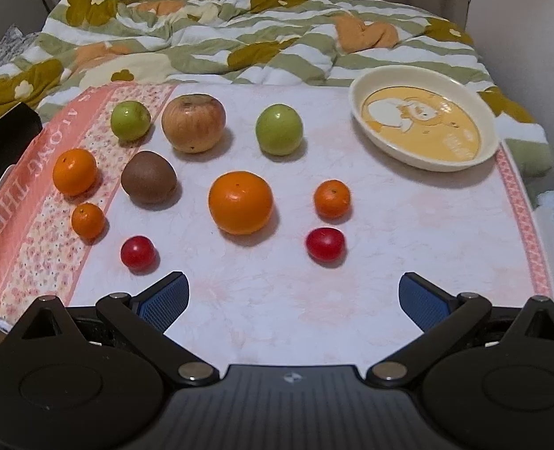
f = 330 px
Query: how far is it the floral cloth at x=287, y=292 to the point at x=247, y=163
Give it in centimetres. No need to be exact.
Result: I get 16 cm.
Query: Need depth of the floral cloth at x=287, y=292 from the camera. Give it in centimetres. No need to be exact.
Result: About 28 cm from the camera.
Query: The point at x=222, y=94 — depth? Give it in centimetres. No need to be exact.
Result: Maybe 44 cm.
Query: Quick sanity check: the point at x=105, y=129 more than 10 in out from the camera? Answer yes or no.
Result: yes
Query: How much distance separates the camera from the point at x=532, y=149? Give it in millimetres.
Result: Around 495 mm.
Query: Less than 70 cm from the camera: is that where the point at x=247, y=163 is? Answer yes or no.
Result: yes
